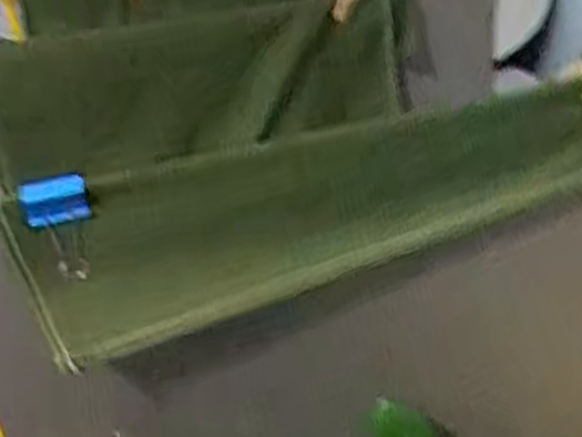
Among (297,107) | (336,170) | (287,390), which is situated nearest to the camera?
(336,170)

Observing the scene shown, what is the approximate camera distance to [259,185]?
1.530ft

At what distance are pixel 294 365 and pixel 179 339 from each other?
0.287 feet

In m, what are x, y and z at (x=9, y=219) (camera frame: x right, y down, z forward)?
(-0.146, 0.000, 0.417)

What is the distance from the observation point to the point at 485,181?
1.588 feet

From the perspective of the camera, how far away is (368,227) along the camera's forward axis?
18.85 inches

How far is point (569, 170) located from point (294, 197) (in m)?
0.178

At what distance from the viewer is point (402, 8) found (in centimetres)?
83.0

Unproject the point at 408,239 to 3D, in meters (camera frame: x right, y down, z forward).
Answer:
(0.072, 0.013, 0.491)

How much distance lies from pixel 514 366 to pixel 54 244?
33.8 cm

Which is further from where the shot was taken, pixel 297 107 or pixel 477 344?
pixel 297 107

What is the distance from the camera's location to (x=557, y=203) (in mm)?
509

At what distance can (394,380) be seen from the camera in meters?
0.555

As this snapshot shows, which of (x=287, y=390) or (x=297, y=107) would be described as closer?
(x=287, y=390)

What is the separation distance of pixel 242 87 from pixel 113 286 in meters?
0.374

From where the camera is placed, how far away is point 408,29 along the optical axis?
34.47 inches

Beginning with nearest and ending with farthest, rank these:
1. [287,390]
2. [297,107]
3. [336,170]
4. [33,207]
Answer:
1. [33,207]
2. [336,170]
3. [287,390]
4. [297,107]

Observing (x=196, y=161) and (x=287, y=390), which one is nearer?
(x=196, y=161)

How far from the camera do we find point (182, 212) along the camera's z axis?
1.539 feet

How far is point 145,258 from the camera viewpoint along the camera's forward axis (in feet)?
1.535

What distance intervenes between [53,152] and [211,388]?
0.275m

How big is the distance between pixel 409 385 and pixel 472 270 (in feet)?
0.327

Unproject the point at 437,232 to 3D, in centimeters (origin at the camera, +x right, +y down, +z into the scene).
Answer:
(9.0, 0.9, 49.3)
